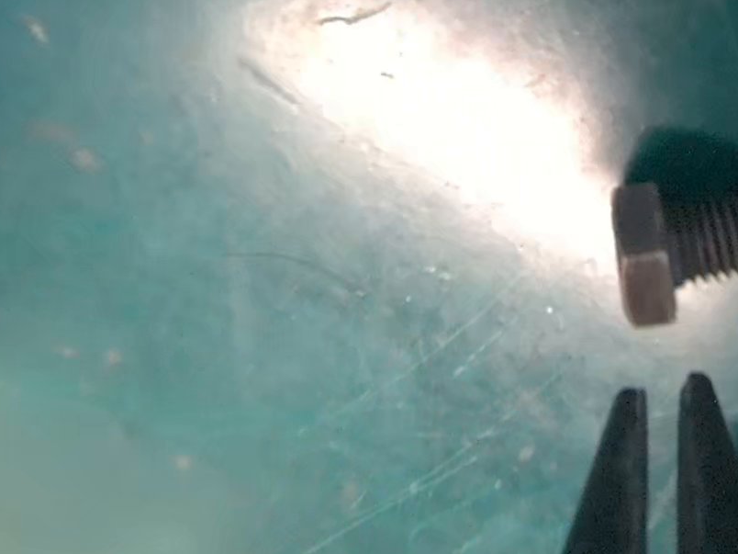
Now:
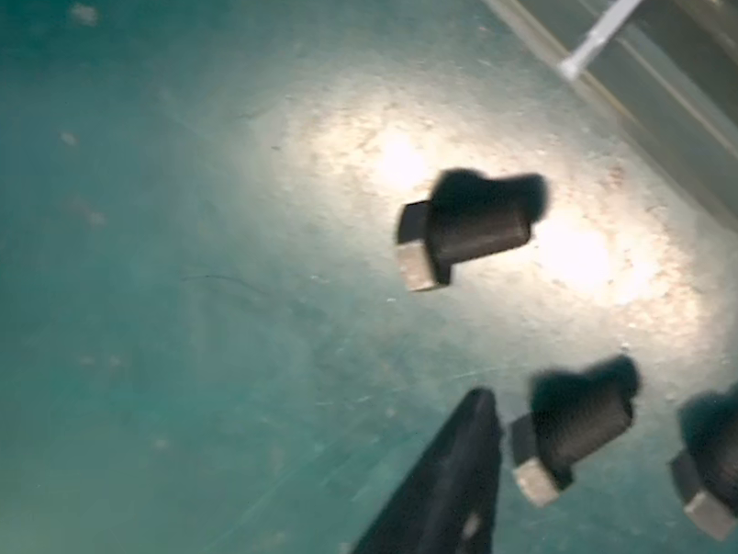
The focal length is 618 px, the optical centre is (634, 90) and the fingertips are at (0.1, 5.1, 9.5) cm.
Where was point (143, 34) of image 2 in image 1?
out of view
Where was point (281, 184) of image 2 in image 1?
[391, 131]
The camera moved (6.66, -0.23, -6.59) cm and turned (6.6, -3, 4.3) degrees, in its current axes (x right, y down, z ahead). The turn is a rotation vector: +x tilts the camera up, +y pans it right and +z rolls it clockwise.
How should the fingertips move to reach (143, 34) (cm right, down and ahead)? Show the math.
Same point in image 1: out of view, so can't triangulate
Depth by eye ≈ 18.0 cm
Right of the camera = (x - centre x) · depth / focal length = (143 - 634) · 18.0 / 618 = -14.3 cm
Down from the camera = (y - centre y) · depth / focal length = (34 - 90) · 18.0 / 618 = -1.6 cm
Offset = (right, down, depth) - fingertips = (-14.3, -1.6, 18.0) - (0.1, 5.1, 9.5) = (-14.4, -6.7, 8.5) cm
If I closed now, would that point be between the fingertips? no
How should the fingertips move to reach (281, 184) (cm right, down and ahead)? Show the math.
Same point in image 1: (391, 131)
Lens distortion: small
With the camera's turn undone = (391, 131) rotated by (-6.6, 3, -4.3) degrees = (430, 219)
Disparity in x = 430 - 281 = 149 px
Pixels from centre = 430 - 634 = -204 px
Depth = (focal length · move right - pixels from centre · move ahead) / disparity = (618 · 6.66 - (-204) · (-6.59)) / 149 = (4115.88 - 1344.36) / 149 = 2771.52 / 149 = 18.6 cm
Right of the camera = (x - centre x) · depth / focal length = (281 - 634) · 18.6 / 618 = -10.6 cm
Down from the camera = (y - centre y) · depth / focal length = (184 - 90) · 18.6 / 618 = 2.8 cm
Offset = (right, down, depth) - fingertips = (-10.6, 2.8, 18.6) - (0.1, 5.1, 9.5) = (-10.7, -2.3, 9.1) cm
If I closed now, would that point be between the fingertips? no
